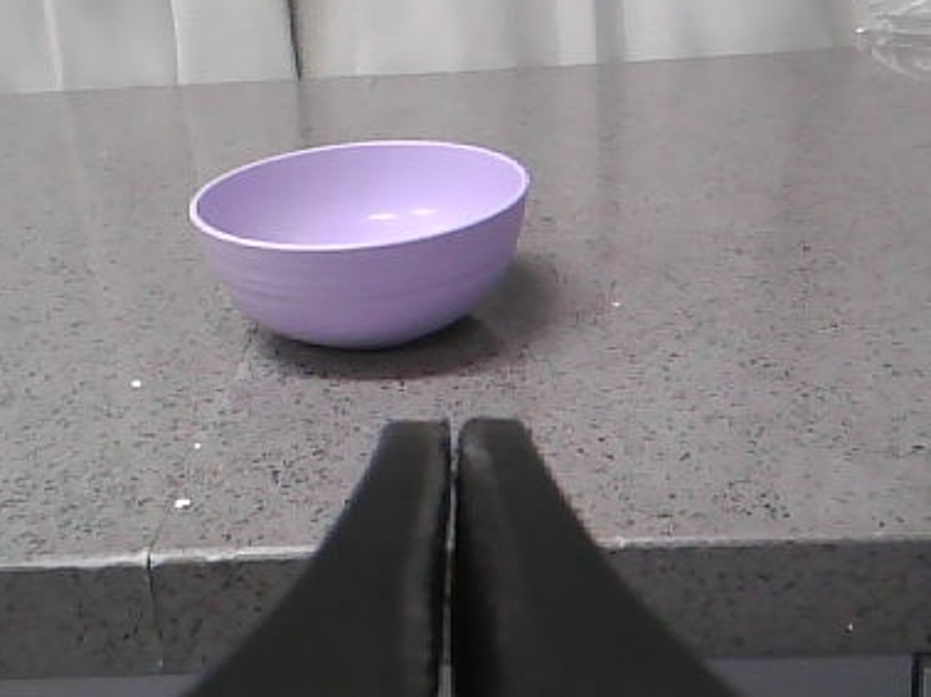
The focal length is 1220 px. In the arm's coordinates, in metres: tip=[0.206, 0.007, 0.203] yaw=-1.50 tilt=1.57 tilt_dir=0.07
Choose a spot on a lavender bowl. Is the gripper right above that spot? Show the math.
Lavender bowl: pixel (328, 213)
Where the gripper would land: below the image
Error right in the image ≈ -0.052 m
Error up in the image ≈ 0.393 m
Image right, in the arm's axes = (cos(yaw), sin(yaw)) = (cos(-1.50), sin(-1.50)) = (0.071, -0.997)
Image up, in the arm's axes = (-sin(yaw), cos(yaw)) = (0.997, 0.071)
Move = error right · image right + error up · image up = -0.052 · (0.071, -0.997) + 0.393 · (0.997, 0.071) = (0.388, 0.080) m
New position = tip + move = (0.206, 0.007) + (0.388, 0.080) = (0.594, 0.087) m
Length of the move = √(0.388² + 0.080²) = 0.396 m
Lined up (within 0.02 m)? 0.396 ≥ 0.02, so no
